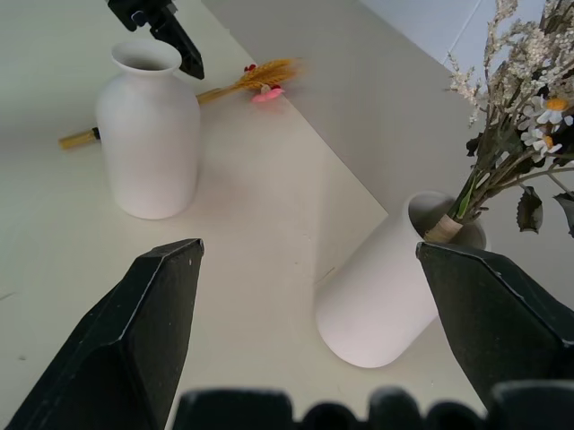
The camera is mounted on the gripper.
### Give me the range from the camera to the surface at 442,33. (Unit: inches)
27.0 inches.

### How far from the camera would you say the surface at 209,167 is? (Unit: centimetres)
38.8 centimetres.

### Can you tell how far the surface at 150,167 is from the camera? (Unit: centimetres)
28.2 centimetres.

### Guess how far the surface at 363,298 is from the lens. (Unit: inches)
9.8 inches.

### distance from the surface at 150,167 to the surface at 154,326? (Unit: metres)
0.237 metres.

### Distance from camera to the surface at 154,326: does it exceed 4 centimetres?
Yes.

